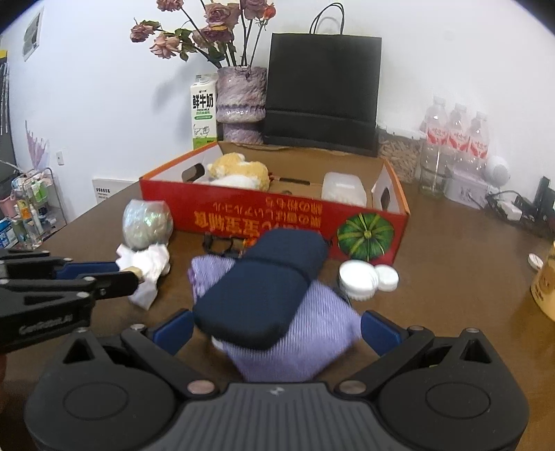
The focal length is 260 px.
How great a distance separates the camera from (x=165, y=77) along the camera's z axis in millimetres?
678

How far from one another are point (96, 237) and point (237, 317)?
0.973ft

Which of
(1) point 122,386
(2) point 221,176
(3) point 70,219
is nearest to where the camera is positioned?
(1) point 122,386

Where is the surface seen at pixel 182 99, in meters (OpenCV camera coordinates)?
(-0.318, -0.504, 0.708)

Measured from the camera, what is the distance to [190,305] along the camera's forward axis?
22.7cm

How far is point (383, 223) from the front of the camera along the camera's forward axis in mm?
246

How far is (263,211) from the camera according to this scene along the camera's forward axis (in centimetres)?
27.7

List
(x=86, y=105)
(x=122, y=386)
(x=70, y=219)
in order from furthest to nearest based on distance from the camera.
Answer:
(x=70, y=219)
(x=86, y=105)
(x=122, y=386)

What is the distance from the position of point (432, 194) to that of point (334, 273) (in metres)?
0.382

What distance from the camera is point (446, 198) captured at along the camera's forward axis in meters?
0.492

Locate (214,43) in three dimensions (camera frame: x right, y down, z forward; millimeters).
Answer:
(-169, -545, 501)

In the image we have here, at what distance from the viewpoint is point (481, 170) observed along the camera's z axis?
0.485m

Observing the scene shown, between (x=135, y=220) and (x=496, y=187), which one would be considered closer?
(x=135, y=220)

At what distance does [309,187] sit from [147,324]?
370mm

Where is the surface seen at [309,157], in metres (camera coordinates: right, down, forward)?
(0.057, -0.172, 0.454)

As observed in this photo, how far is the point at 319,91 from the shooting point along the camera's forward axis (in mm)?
491

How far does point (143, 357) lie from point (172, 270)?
0.709 ft

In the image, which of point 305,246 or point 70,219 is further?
point 70,219

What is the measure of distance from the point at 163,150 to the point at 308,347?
0.915 metres

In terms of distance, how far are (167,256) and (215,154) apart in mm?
291

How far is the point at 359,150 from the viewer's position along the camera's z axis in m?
0.530

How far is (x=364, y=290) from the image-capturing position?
23.2 centimetres

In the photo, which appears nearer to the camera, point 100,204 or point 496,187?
point 100,204
